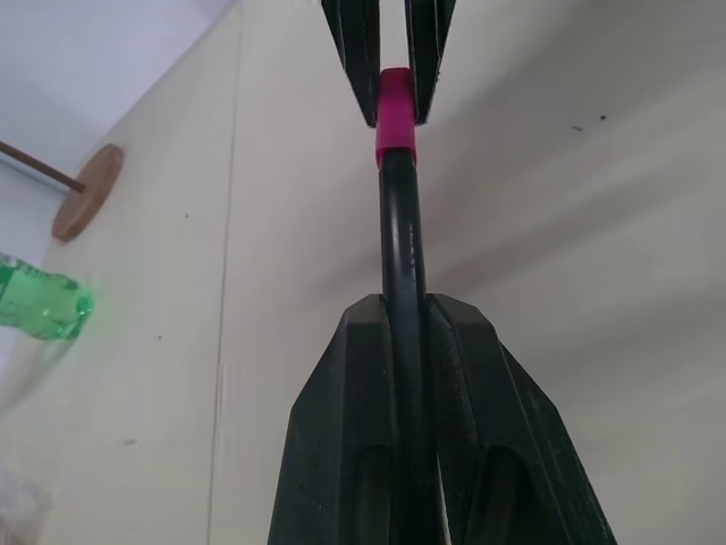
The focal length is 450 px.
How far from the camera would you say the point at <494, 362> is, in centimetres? 6.9
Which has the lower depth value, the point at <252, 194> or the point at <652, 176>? point at <652, 176>
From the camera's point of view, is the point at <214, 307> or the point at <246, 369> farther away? point at <214, 307>
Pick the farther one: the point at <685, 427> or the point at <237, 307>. point at <237, 307>
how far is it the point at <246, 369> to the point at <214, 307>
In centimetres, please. 6.8
